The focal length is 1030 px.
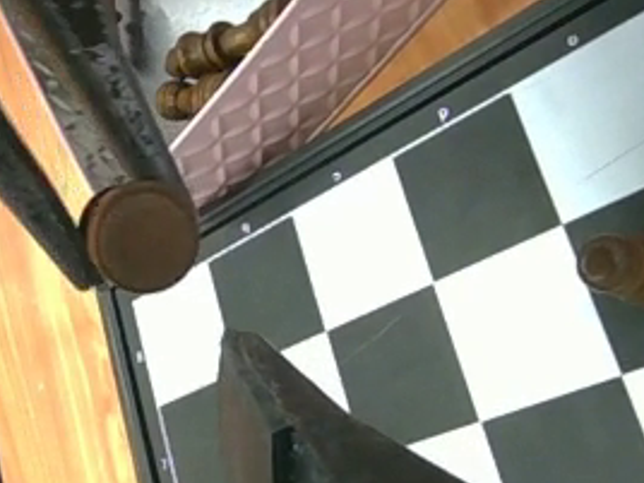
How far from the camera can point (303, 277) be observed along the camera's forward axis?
0.965 feet

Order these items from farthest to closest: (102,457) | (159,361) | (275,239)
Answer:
(102,457) → (159,361) → (275,239)

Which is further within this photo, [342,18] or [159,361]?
[159,361]

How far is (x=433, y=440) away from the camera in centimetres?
26.5

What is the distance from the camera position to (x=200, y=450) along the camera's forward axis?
31.3cm

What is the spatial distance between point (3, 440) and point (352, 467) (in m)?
0.351

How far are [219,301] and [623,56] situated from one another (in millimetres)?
132

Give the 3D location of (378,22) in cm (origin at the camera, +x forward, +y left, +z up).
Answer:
(28.8, -1.4, 6.0)

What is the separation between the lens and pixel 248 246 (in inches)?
12.12

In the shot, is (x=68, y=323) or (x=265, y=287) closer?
(x=265, y=287)

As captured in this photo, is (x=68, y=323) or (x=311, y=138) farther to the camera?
(x=68, y=323)

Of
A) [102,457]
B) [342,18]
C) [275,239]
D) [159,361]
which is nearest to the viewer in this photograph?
[342,18]

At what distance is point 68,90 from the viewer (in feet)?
0.481

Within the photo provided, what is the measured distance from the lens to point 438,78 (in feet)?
0.886

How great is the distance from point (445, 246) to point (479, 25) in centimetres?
6.4

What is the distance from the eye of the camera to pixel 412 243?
10.73 inches

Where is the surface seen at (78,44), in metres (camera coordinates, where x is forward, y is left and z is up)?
(0.141, 0.034, 0.028)

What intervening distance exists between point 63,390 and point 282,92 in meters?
0.164

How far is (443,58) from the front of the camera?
0.270 m

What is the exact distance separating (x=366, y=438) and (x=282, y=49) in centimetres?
18.6

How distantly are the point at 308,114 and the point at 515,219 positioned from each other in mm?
78

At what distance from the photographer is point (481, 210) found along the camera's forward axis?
26.1cm

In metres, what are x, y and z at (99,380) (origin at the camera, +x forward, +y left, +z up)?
(0.376, 0.083, -0.052)
